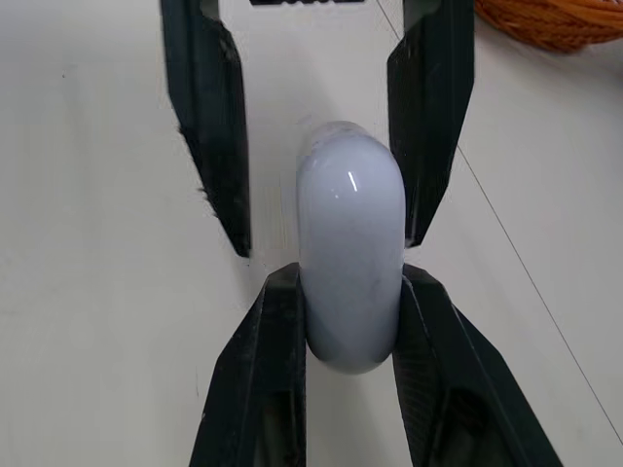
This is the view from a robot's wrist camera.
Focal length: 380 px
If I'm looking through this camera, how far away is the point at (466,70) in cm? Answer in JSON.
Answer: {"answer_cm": 9.0}
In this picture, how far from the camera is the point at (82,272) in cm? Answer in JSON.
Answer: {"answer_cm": 17.1}
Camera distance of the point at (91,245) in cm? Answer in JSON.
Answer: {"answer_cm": 17.8}
